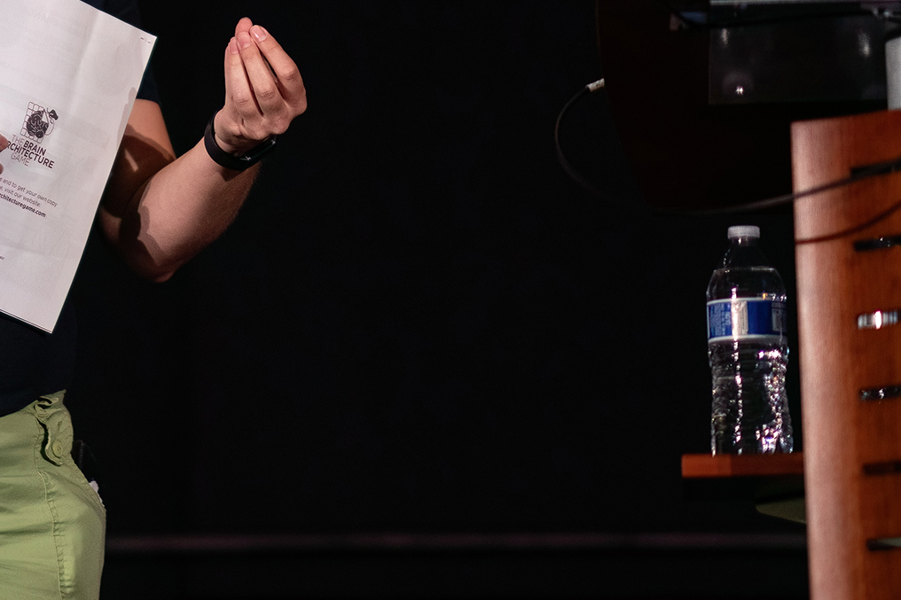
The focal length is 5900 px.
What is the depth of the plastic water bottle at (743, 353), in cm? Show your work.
Edge pixels: (743, 225), (751, 454)
True size ~ 23.3 cm
Apparent size = sqrt((751 - 743)**2 + (454 - 225)**2) = 229 px
Depth = focal length * true size / apparent size = 5900 * 23.3 / 229 = 600.3 cm
